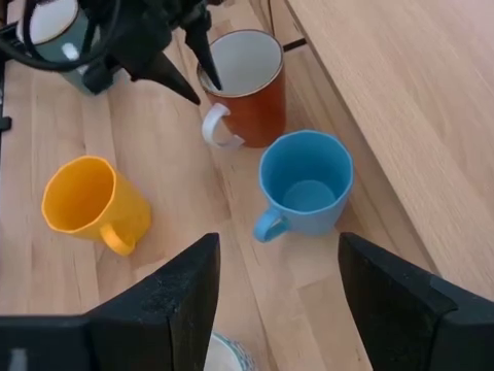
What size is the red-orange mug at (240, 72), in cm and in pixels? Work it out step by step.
Real size ≈ 13.6 cm
Edges: (239, 31), (243, 146)
Size in the image = √((243 − 239)² + (146 − 31)²) = 115 px
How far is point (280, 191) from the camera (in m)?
0.387
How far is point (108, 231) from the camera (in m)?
0.347
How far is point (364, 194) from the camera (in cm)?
39.4
